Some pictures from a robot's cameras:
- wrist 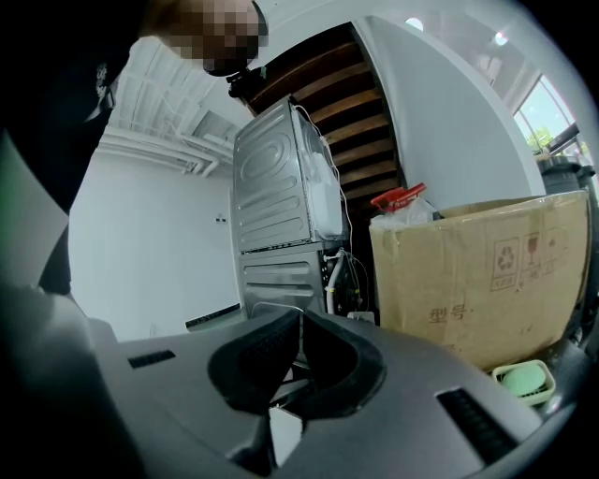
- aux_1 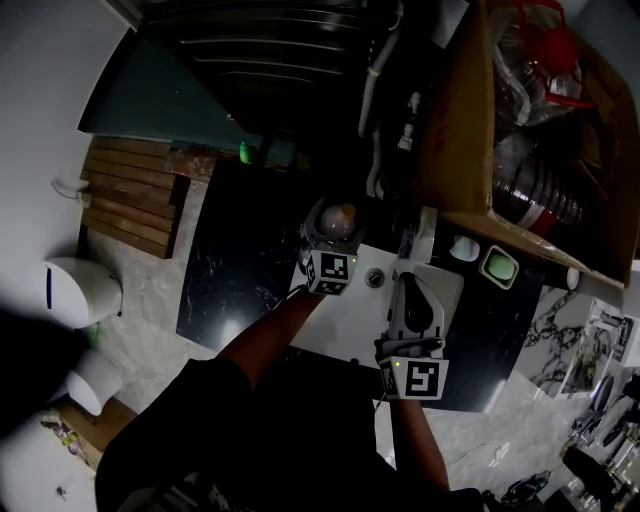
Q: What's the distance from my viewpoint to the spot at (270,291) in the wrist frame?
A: 0.640 meters
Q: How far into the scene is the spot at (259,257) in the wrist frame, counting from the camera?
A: 0.670 meters
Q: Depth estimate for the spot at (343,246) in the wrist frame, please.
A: 0.718 meters
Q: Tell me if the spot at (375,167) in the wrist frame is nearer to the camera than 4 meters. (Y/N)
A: Y
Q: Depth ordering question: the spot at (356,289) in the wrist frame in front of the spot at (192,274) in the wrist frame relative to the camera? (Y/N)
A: Y
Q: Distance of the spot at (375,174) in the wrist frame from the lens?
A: 1.508 meters
